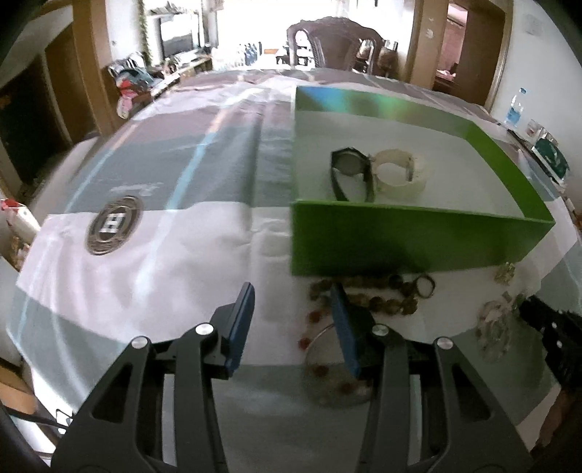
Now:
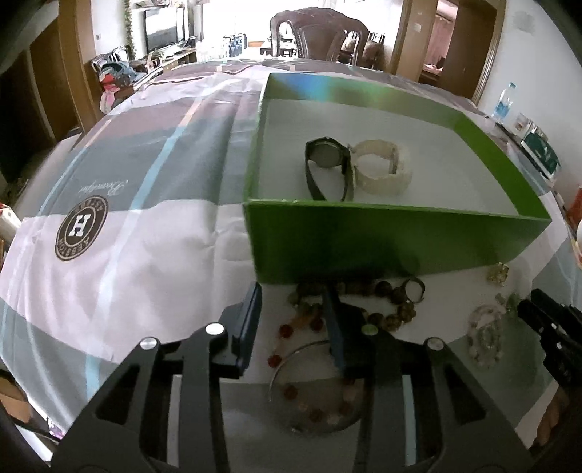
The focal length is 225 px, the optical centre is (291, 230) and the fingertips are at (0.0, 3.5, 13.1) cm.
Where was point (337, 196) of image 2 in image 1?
[359, 199]
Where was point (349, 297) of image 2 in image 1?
[366, 290]
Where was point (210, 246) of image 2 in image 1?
[246, 244]
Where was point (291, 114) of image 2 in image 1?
[316, 124]
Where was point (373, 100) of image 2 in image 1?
[391, 112]
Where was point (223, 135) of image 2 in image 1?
[251, 143]
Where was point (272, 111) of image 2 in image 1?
[299, 122]
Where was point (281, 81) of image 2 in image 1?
[307, 94]
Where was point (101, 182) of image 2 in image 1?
[133, 183]
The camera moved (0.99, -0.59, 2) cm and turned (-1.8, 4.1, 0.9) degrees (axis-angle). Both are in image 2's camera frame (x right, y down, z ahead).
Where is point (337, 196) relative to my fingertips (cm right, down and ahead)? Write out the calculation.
Match in image 1: (359, 199)
Lens distortion: small
Without the rotation = (359, 199) rotated by (1.8, -4.1, -0.9) degrees = (342, 191)
Shift in x = 342 - 337 = 5 px, too small to triangulate
Estimated depth ~ 18.8 cm
Right of the camera ~ 3.9 cm
Down from the camera ~ -3.0 cm
From the fingertips = (right, down, depth) - fingertips = (3.9, -3.0, 18.8) - (0.0, 3.5, 13.1) = (3.9, -6.5, 5.7) cm
Would closing now pinch that exact spot? no
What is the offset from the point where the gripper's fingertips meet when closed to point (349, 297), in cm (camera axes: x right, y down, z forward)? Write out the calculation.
Match in image 1: (366, 290)
Lens distortion: small
Without the rotation = (366, 290) rotated by (1.8, -4.1, -0.9) degrees = (349, 280)
Shift in y = 280 - 297 = -17 px
Pixels from centre = 280 - 230 = 50 px
Depth = (focal length * move down - pixels from centre * move ahead) / shift = (225 * (-0.59) - 50 * 2) / (-17) = (-132.75 - 100) / (-17) = -232.75 / (-17) = 13.7 cm
Right of the camera ~ 3.7 cm
Down from the camera ~ 4.3 cm
From the fingertips = (right, down, depth) - fingertips = (3.7, 4.3, 13.7) - (0.0, 3.5, 13.1) = (3.7, 0.8, 0.6) cm
Would closing now pinch that exact spot? maybe
